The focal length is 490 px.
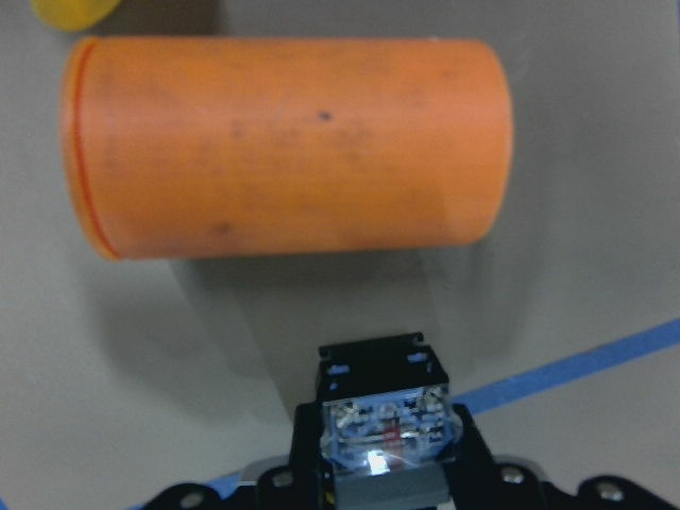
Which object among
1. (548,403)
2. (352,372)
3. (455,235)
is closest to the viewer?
(455,235)

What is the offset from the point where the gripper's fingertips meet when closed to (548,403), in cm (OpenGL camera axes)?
(5.8, 0.8, -0.7)

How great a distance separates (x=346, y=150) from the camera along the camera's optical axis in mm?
89

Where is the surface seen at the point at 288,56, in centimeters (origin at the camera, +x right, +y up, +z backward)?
(-1.0, 3.7, -9.1)

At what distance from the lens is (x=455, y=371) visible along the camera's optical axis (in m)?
0.158

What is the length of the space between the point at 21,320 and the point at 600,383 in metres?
0.180

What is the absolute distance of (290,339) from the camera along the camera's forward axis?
0.480 feet

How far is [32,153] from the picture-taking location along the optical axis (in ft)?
0.397

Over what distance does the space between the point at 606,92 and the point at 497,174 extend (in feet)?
0.220

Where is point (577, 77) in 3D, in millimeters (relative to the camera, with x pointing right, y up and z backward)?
(64, 49, -134)

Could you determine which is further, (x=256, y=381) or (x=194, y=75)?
(x=256, y=381)

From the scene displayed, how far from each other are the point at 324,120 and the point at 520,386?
11.9cm

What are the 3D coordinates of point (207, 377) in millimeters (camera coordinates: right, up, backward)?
(-40, -36, -146)

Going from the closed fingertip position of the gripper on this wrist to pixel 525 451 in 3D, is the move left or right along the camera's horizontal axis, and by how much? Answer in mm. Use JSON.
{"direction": "right", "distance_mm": 52}

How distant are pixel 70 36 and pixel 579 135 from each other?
134 millimetres

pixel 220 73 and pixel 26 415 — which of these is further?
pixel 26 415

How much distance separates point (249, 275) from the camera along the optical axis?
13.9 centimetres

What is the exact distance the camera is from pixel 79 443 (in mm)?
147

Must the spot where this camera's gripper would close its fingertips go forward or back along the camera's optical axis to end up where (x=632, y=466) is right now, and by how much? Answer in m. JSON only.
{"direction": "forward", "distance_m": 0.022}

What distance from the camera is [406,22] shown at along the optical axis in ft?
0.407

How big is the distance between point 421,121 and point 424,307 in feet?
0.236

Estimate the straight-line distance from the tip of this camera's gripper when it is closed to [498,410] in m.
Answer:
0.041

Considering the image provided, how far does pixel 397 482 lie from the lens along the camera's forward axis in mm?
127

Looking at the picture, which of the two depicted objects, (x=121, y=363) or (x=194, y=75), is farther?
(x=121, y=363)

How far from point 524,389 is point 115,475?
0.134 m

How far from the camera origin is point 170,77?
0.085 m

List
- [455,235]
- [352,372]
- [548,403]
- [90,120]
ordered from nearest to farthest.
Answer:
[90,120]
[455,235]
[352,372]
[548,403]
